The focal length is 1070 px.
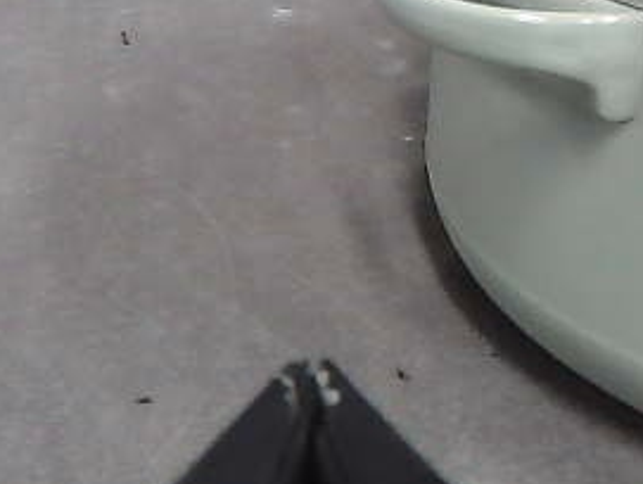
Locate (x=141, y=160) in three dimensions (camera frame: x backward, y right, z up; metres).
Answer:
(-0.415, -0.070, 0.032)

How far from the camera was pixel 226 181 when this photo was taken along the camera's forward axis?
401 millimetres

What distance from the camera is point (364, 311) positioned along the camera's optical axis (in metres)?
0.336

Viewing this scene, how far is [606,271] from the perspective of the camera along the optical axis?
0.837 ft

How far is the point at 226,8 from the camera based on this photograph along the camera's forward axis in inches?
21.04

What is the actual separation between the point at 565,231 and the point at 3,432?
0.528 ft

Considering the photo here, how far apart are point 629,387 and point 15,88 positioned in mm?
307

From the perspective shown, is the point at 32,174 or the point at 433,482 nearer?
the point at 433,482

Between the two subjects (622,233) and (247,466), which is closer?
(247,466)

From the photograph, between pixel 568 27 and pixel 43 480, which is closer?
pixel 568 27

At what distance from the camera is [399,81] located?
1.511ft

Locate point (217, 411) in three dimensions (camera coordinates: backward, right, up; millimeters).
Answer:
(-303, -29, -47)

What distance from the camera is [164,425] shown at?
11.77 inches

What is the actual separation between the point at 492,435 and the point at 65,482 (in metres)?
0.113

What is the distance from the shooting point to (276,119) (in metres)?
0.438

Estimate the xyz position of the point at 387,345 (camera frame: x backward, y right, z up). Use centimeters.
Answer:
(-32.3, 2.0, -3.1)

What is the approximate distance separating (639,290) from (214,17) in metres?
0.325

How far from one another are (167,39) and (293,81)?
7.8cm

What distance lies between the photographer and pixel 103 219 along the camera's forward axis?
383 millimetres

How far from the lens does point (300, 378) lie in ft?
0.413

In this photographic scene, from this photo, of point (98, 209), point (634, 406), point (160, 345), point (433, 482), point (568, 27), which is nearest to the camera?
point (433, 482)

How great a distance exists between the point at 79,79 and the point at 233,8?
98mm

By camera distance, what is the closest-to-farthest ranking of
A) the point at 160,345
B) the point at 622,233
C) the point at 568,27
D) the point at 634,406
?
the point at 568,27, the point at 622,233, the point at 634,406, the point at 160,345
